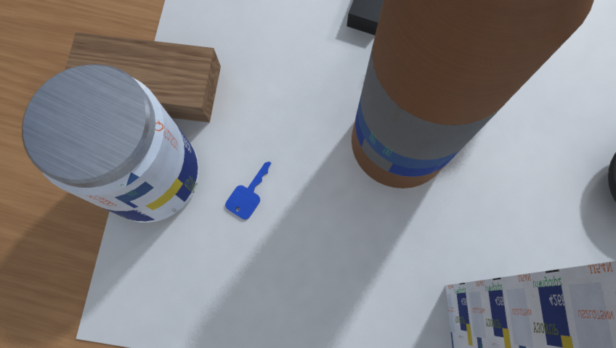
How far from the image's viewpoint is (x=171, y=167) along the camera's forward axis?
35.0cm

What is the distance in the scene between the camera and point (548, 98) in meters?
0.446

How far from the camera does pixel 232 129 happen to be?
0.440m

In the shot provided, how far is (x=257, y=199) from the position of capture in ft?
1.378

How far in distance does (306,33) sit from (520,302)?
0.311m

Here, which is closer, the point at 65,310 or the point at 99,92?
the point at 99,92

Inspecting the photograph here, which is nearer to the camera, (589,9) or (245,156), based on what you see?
(589,9)

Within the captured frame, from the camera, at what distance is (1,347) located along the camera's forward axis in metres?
0.394

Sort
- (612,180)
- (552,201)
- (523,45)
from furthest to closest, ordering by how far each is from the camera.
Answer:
(552,201) > (612,180) > (523,45)

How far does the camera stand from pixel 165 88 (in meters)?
0.414

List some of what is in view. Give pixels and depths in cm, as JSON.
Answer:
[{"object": "jar", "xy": [110, 143], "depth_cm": 29.8}, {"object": "key", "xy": [246, 196], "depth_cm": 42.1}, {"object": "block", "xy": [158, 69], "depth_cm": 41.8}]

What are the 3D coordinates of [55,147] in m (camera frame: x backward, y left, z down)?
(-0.298, 0.155, -0.016)

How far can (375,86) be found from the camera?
0.292m

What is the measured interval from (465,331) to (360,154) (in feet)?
0.520

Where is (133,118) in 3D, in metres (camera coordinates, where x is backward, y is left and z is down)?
(-0.302, 0.109, -0.035)

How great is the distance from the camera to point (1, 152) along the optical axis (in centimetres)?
43.8

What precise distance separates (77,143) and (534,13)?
258mm

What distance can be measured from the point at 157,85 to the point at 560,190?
1.183 feet
